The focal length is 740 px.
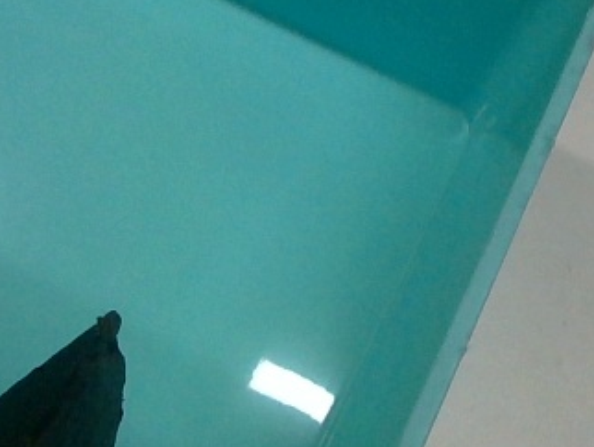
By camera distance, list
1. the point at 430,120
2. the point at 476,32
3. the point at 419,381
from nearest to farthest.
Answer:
the point at 419,381 → the point at 476,32 → the point at 430,120

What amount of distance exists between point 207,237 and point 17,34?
0.309 ft

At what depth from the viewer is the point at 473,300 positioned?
0.119 m

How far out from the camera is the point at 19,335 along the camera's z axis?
0.705ft

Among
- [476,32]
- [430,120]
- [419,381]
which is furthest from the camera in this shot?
[430,120]

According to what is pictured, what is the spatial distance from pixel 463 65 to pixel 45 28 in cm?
13.6

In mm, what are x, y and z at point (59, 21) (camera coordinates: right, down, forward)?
(-77, -67, 247)

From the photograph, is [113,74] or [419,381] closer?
[419,381]

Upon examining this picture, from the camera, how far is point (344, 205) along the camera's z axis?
0.228 m

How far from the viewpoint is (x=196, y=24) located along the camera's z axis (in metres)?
0.247

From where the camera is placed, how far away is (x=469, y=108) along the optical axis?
0.234m

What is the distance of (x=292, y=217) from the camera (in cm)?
22.7

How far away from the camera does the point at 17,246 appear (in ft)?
0.731

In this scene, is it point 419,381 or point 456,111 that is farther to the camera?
point 456,111

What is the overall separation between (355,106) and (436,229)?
0.166 feet

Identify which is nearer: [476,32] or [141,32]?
[476,32]

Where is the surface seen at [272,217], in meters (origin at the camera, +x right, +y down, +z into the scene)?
(-0.007, -0.002, 0.227)

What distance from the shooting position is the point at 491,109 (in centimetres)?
22.0

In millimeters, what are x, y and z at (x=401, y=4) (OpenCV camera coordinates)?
(30, -64, 210)

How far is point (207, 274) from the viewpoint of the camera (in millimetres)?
221

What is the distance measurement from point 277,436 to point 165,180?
0.273ft

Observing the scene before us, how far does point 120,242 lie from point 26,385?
0.138 metres

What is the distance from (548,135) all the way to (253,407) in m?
0.118
